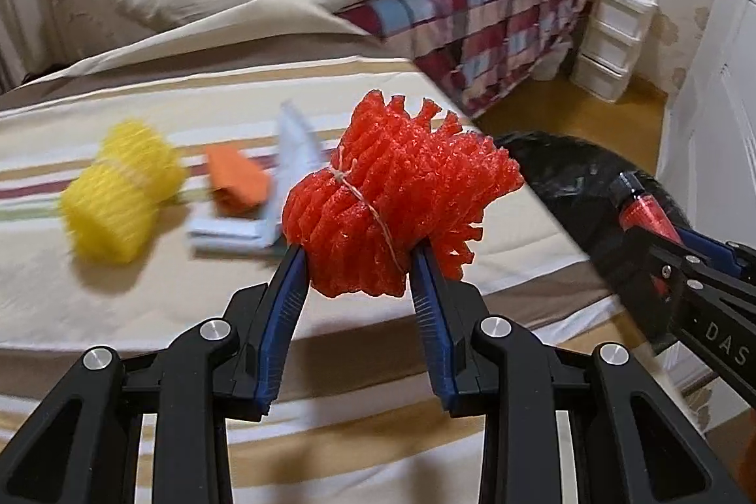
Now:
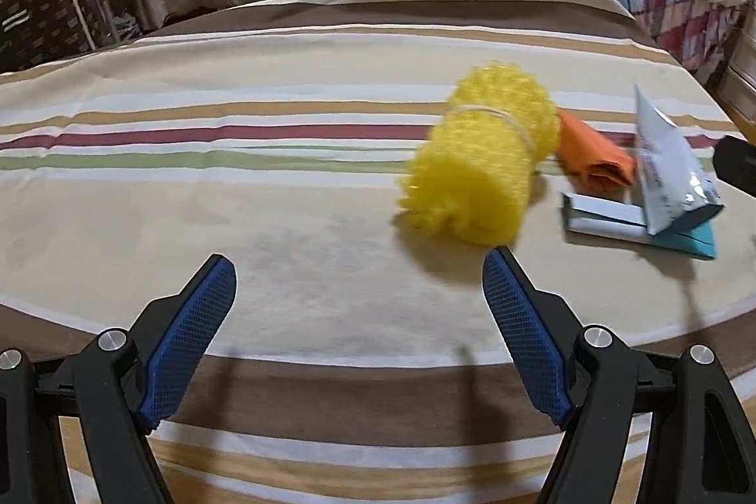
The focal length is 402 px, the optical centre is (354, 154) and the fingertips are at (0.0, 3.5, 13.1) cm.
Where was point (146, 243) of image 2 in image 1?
out of view
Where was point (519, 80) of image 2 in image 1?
[137, 132]
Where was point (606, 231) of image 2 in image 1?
[219, 247]
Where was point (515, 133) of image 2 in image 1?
[122, 177]
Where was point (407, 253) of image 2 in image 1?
[75, 273]
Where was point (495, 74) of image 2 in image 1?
[121, 130]
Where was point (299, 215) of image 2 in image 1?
[24, 250]
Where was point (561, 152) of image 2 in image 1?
[209, 181]
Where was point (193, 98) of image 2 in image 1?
out of view
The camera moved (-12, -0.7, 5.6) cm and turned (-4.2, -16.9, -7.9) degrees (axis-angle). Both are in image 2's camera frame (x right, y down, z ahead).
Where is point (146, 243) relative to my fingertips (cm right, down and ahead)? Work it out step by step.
Same point in image 1: out of view, so can't triangulate
Estimated depth ≈ 16.1 cm
Right of the camera ≈ -9.4 cm
Down from the camera ≈ 4.0 cm
Offset = (right, down, depth) - fingertips = (-9.4, 4.0, 16.1) - (0.0, 3.5, 13.1) = (-9.4, 0.5, 3.0) cm
Would the fingertips close on that exact spot? no
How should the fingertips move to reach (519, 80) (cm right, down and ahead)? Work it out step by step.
Same point in image 1: (137, 132)
Lens distortion: too large to triangulate
Estimated depth ≈ 15.8 cm
Right of the camera ≈ 7.0 cm
Down from the camera ≈ -3.1 cm
Offset = (right, down, depth) - fingertips = (7.0, -3.1, 15.8) - (0.0, 3.5, 13.1) = (7.0, -6.6, 2.7) cm
Would the fingertips close on that exact spot? no
